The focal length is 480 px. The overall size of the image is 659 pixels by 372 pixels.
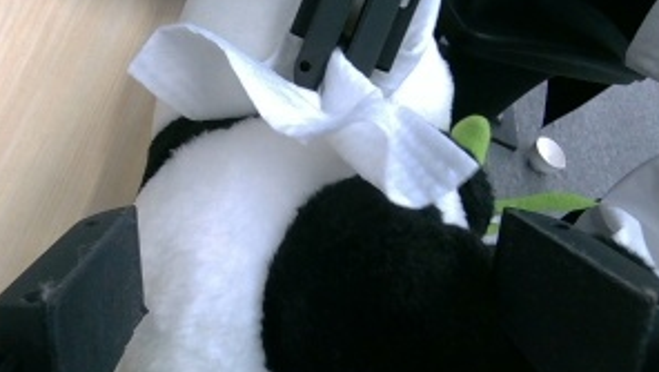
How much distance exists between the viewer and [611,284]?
0.07 m

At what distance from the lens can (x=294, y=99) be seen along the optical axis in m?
0.13

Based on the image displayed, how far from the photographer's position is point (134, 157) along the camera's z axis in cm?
23.3

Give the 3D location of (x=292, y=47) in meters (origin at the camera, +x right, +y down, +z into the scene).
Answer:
(-0.011, -0.040, 0.141)

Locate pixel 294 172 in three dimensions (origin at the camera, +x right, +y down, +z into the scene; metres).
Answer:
(-0.009, -0.003, 0.124)

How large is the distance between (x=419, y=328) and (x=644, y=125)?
2216 mm

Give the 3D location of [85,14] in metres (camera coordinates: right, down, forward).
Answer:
(-0.137, -0.097, 0.261)

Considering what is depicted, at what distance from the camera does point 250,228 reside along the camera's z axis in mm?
119

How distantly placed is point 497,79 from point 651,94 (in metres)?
2.06

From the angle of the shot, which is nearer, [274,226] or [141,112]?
[274,226]

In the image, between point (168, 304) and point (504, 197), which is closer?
point (168, 304)

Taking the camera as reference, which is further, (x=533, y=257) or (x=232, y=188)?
(x=232, y=188)

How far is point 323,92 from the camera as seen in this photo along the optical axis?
0.13 m

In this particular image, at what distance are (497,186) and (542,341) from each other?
139.6 cm

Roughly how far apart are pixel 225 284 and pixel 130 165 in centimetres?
14.2

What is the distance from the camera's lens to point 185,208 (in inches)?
4.76

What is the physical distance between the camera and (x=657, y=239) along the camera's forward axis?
358mm

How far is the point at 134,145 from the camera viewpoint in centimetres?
23.6

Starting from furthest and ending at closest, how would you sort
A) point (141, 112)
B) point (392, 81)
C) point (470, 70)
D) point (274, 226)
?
1. point (470, 70)
2. point (141, 112)
3. point (392, 81)
4. point (274, 226)

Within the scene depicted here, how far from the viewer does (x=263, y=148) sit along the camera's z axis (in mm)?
127

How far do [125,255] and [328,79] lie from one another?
2.88 inches

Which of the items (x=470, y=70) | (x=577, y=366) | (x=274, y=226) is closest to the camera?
(x=577, y=366)

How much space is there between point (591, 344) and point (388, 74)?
0.306 ft
